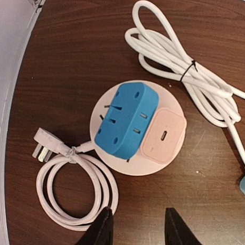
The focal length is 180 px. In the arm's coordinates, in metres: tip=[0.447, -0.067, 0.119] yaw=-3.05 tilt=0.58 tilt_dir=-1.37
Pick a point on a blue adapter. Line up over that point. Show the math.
Blue adapter: pixel (124, 118)
Where the gripper would land: (145, 182)
Error right in the picture ~ -0.013 m
Error up in the picture ~ 0.063 m
Picture right, in the arm's axes = (cos(yaw), sin(yaw)) = (cos(-3.05), sin(-3.05)) = (-0.996, -0.091)
Picture up, in the arm's axes = (-sin(yaw), cos(yaw)) = (0.091, -0.996)
Move = error right * picture right + error up * picture up = -0.013 * (-0.996, -0.091) + 0.063 * (0.091, -0.996) = (0.019, -0.062) m
New position = tip + move = (0.447, -0.067) + (0.019, -0.062) = (0.466, -0.129) m
Length of the move = sqrt(0.019**2 + (-0.062)**2) = 0.065 m
Already lined up (within 0.02 m)? 0.065 >= 0.02, so no
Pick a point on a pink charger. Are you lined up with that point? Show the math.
Pink charger: pixel (163, 135)
Where the gripper would land: (145, 182)
Error right in the picture ~ 0.017 m
Error up in the picture ~ 0.051 m
Picture right, in the arm's axes = (cos(yaw), sin(yaw)) = (cos(-3.05), sin(-3.05)) = (-0.996, -0.091)
Picture up, in the arm's axes = (-sin(yaw), cos(yaw)) = (0.091, -0.996)
Move = error right * picture right + error up * picture up = 0.017 * (-0.996, -0.091) + 0.051 * (0.091, -0.996) = (-0.012, -0.052) m
New position = tip + move = (0.447, -0.067) + (-0.012, -0.052) = (0.435, -0.119) m
Length of the move = sqrt((-0.012)**2 + (-0.052)**2) = 0.053 m
Lined up (within 0.02 m)? 0.053 >= 0.02, so no
